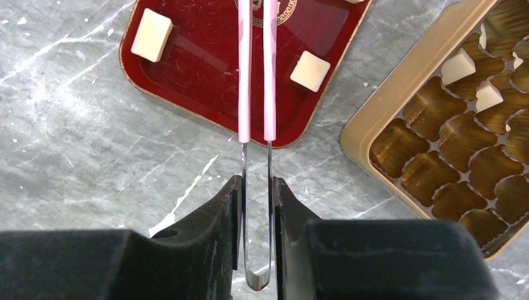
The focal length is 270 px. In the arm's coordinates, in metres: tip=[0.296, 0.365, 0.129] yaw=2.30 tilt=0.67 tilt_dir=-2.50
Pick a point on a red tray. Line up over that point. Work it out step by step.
Red tray: at (191, 79)
Spot straight below the gripper: (255, 143)
Error right in the picture ≈ -0.056 m
Error up in the picture ≈ 0.059 m
Picture right, in the arm's axes = (cos(yaw), sin(yaw)) = (cos(2.30), sin(2.30)) = (-0.666, 0.746)
Picture up, in the arm's axes = (-sin(yaw), cos(yaw)) = (-0.746, -0.666)
Move = error right * picture right + error up * picture up = -0.056 * (-0.666, 0.746) + 0.059 * (-0.746, -0.666) = (-0.007, -0.081) m
Goal = tip + move = (0.296, 0.365) + (-0.007, -0.081) = (0.289, 0.284) m
Distance to move = sqrt((-0.007)^2 + (-0.081)^2) = 0.081 m
Lined up before the move (within 0.02 m)? 0.081 >= 0.02, so no
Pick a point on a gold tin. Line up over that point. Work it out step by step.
Gold tin: at (441, 151)
Spot straight below the gripper: (255, 143)
Error right in the picture ≈ 0.164 m
Error up in the picture ≈ -0.003 m
Picture right, in the arm's axes = (cos(yaw), sin(yaw)) = (cos(2.30), sin(2.30)) = (-0.666, 0.746)
Picture up, in the arm's axes = (-sin(yaw), cos(yaw)) = (-0.746, -0.666)
Move = error right * picture right + error up * picture up = 0.164 * (-0.666, 0.746) + (-0.003) * (-0.746, -0.666) = (-0.107, 0.124) m
Goal = tip + move = (0.296, 0.365) + (-0.107, 0.124) = (0.189, 0.489) m
Distance to move = sqrt((-0.107)^2 + 0.124^2) = 0.164 m
Lined up before the move (within 0.02 m)? 0.164 >= 0.02, so no
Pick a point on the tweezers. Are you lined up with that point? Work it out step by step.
Tweezers: at (257, 284)
Spot straight below the gripper: (255, 143)
Error right in the picture ≈ 0.001 m
Error up in the picture ≈ -0.161 m
Picture right, in the arm's axes = (cos(yaw), sin(yaw)) = (cos(2.30), sin(2.30)) = (-0.666, 0.746)
Picture up, in the arm's axes = (-sin(yaw), cos(yaw)) = (-0.746, -0.666)
Move = error right * picture right + error up * picture up = 0.001 * (-0.666, 0.746) + (-0.161) * (-0.746, -0.666) = (0.119, 0.108) m
Goal = tip + move = (0.296, 0.365) + (0.119, 0.108) = (0.415, 0.473) m
Distance to move = sqrt(0.119^2 + 0.108^2) = 0.161 m
Lined up (within 0.02 m)? 0.161 >= 0.02, so no
